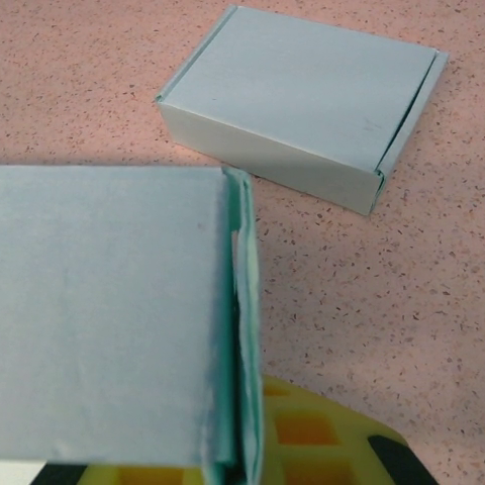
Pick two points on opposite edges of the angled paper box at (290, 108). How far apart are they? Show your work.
Physical size ≈ 10.9 cm
Edge pixels: (265, 177), (321, 24)
Size in the image = sqrt((321 - 265)^2 + (177 - 24)^2) = 163 px
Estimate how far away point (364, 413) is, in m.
0.20
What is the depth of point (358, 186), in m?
0.22
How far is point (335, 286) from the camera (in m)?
0.23
